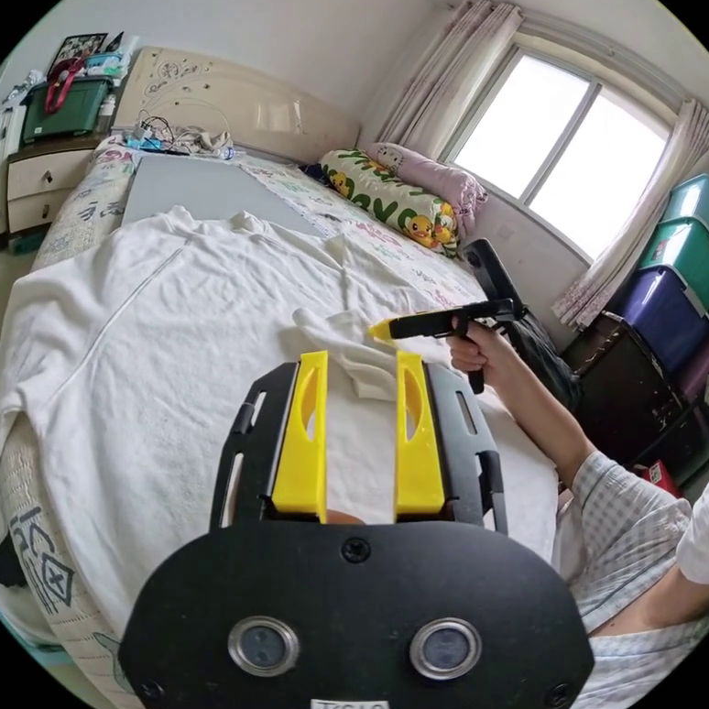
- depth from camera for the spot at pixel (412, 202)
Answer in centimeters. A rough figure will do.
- 163 centimeters
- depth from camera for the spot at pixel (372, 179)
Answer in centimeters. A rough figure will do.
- 179 centimeters
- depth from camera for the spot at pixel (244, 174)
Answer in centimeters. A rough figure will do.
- 118 centimeters
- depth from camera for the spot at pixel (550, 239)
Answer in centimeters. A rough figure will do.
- 174 centimeters
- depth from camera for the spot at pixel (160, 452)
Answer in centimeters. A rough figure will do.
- 20 centimeters
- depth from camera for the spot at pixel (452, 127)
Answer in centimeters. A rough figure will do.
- 191 centimeters
